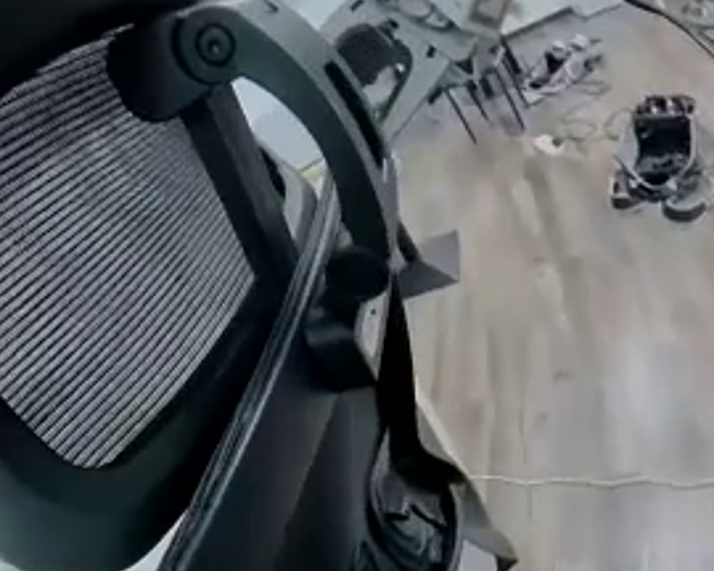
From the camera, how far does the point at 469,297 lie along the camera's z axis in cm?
180.5

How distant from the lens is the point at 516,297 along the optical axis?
5.492ft

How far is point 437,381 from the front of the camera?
60.35 inches

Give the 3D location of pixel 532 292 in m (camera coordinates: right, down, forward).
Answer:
(0.672, 0.002, 1.651)

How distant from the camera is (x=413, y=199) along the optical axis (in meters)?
2.725

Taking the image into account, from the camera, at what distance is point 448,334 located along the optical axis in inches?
66.96

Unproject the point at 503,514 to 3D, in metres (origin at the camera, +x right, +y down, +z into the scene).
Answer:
(0.450, 0.586, 1.046)

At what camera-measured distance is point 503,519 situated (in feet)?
3.385

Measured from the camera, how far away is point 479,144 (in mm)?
2808

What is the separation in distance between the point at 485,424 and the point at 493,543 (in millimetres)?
786

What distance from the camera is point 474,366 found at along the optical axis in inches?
59.61

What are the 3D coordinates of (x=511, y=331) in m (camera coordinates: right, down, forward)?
(0.567, 0.146, 1.559)

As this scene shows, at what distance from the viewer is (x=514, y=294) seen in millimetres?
1691
